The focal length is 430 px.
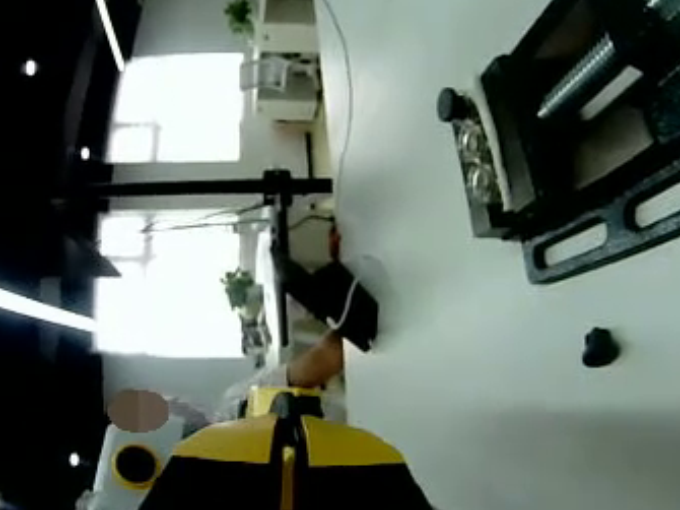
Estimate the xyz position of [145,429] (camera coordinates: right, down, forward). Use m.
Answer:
(-0.110, 0.106, 0.221)

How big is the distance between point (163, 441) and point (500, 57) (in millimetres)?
274

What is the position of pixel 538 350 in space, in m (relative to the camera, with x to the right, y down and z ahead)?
(0.122, 0.059, 0.238)

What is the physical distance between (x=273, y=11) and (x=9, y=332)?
3608 mm

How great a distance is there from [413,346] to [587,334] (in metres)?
0.256

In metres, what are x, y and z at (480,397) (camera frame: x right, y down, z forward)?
(0.107, 0.107, 0.301)

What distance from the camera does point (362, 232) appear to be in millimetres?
611

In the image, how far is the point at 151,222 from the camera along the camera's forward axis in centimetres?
409.5

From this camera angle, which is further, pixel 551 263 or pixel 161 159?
pixel 161 159

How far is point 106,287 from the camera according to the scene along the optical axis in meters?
4.040

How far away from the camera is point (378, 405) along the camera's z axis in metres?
0.536

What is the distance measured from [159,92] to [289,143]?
5.165 feet

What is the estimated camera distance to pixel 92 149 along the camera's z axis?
3.871 meters

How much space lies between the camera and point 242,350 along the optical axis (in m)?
4.234

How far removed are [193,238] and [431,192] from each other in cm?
412.9

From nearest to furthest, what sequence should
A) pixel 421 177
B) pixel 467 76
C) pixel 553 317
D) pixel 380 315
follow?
1. pixel 553 317
2. pixel 467 76
3. pixel 421 177
4. pixel 380 315

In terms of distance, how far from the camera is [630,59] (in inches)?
4.99

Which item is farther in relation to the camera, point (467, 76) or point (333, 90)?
point (333, 90)

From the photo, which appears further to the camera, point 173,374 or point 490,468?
point 173,374

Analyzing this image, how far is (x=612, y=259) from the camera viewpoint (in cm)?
17.9

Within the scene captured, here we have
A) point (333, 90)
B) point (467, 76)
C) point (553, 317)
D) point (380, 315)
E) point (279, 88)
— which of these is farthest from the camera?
point (279, 88)

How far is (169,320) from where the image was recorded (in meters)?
4.173

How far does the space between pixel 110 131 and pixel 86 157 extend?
599 mm
